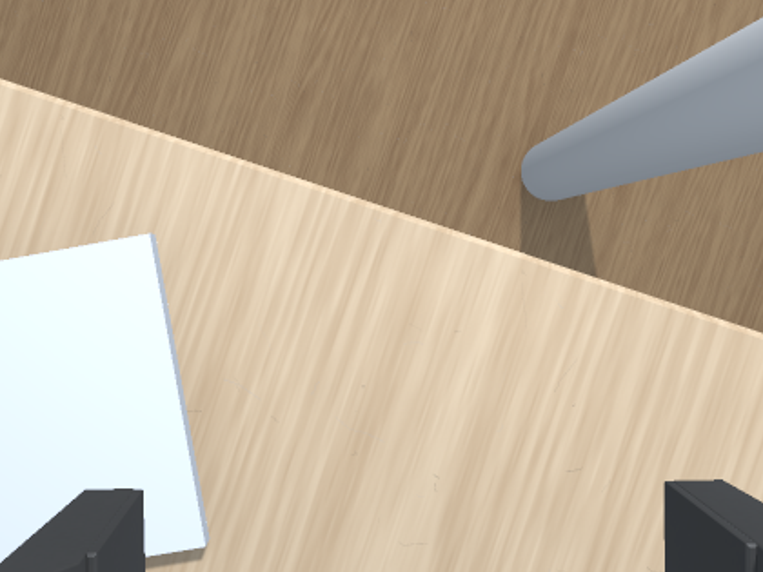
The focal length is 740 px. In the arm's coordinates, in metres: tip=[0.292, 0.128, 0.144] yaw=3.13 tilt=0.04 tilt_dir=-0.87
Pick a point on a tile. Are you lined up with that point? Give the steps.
Tile: at (22, 402)
Going straight down, the gripper lands at: (376, 386)
Gap right in the picture: about -0.114 m
Gap up in the picture: about -0.002 m
Picture right, in the arm's axes = (cos(yaw), sin(yaw)) = (cos(3.13), sin(3.13)) = (-1.000, 0.012)
Picture up, in the arm's axes = (-sin(yaw), cos(yaw)) = (-0.012, -1.000)
Move = gap right * picture right + gap up * picture up = -0.114 * (-1.000, 0.012) + (-0.002) * (-0.012, -1.000) = (0.114, 0.001) m
New position = tip + move = (0.292, 0.128) + (0.114, 0.001) = (0.406, 0.129) m
Distance to move = sqrt(0.114^2 + 0.001^2) = 0.114 m
Lined up (within 0.02 m)? 0.114 >= 0.02, so no
